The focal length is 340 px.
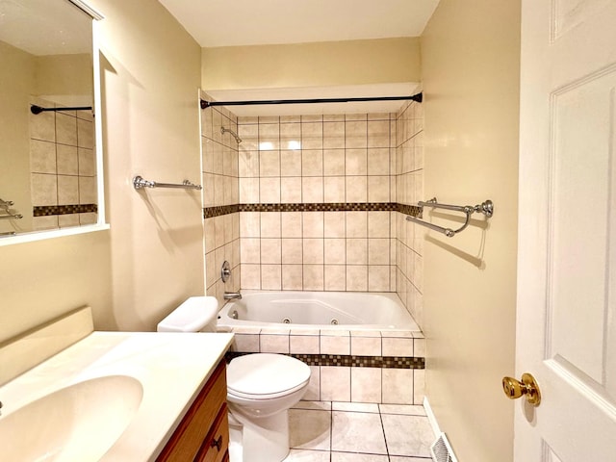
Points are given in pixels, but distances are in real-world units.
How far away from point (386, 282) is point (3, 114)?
2831 millimetres

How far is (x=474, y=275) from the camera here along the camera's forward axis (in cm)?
137

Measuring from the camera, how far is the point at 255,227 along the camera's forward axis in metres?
3.23

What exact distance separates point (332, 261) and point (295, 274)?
37cm

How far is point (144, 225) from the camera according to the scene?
1.62 metres

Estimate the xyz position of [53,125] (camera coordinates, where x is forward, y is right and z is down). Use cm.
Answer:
(104, -78, -32)

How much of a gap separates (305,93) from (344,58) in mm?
353

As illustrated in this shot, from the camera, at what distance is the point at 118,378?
37.1 inches

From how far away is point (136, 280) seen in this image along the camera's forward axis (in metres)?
1.55

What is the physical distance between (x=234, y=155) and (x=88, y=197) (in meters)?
1.98

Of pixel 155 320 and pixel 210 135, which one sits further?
pixel 210 135

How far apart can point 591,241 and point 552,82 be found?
312 mm

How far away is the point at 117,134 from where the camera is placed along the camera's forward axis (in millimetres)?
1426

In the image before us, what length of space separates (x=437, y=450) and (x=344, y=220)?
188 cm

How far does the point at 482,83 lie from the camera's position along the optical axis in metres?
1.28

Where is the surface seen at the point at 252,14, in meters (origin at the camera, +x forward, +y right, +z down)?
(1.92, -0.31, -1.22)

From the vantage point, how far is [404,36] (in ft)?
7.14

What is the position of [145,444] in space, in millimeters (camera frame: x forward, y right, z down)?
(695, -331, 435)

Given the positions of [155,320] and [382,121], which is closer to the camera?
[155,320]

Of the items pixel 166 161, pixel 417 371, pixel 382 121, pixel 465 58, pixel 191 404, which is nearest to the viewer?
pixel 191 404

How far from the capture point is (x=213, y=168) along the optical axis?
8.23ft

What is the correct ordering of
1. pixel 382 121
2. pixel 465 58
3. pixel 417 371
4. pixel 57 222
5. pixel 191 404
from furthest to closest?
1. pixel 382 121
2. pixel 417 371
3. pixel 465 58
4. pixel 57 222
5. pixel 191 404
